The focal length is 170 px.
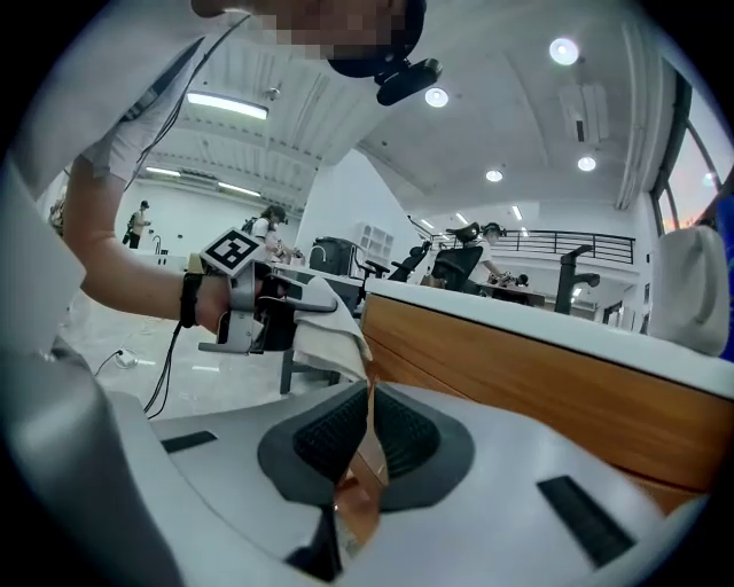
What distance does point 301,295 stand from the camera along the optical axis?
234mm

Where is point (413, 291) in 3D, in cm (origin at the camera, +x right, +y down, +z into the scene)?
(7.0, 0.1, 26.8)

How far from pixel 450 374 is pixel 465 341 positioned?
0.046 m

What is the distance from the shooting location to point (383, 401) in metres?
0.091

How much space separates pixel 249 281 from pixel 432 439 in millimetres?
231

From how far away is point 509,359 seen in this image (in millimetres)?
142

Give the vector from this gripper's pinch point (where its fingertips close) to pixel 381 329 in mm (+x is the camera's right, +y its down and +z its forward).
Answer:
(29, 17, 206)

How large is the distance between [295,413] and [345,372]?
0.177 m

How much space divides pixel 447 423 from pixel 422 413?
0.012 m

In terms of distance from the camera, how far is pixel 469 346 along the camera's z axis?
181mm

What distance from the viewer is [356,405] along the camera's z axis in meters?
0.090

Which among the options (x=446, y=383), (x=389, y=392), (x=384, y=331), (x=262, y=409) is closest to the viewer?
(x=262, y=409)

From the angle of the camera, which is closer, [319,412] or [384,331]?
[319,412]

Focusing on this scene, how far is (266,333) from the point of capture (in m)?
0.219

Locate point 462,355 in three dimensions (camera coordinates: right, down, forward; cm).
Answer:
(11.1, 7.7, 18.5)

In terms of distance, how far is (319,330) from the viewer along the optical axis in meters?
0.241

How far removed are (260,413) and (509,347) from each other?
210mm

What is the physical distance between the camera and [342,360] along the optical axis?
0.232 meters

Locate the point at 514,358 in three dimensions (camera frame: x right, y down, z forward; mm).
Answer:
(147, 68, 139)

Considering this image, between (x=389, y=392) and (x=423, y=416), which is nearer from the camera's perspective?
(x=423, y=416)

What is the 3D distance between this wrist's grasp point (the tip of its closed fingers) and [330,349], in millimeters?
141

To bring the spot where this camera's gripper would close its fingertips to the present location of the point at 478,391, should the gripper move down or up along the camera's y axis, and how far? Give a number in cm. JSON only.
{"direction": "down", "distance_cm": 5.8}

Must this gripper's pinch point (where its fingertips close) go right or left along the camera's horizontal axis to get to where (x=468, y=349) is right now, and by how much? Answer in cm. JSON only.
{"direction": "right", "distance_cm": 12.3}

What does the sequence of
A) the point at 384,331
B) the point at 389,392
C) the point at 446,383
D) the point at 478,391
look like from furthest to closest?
the point at 384,331 → the point at 446,383 → the point at 478,391 → the point at 389,392

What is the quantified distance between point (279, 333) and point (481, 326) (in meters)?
0.266

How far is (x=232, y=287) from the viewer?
17.6cm

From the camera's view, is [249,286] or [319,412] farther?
[249,286]
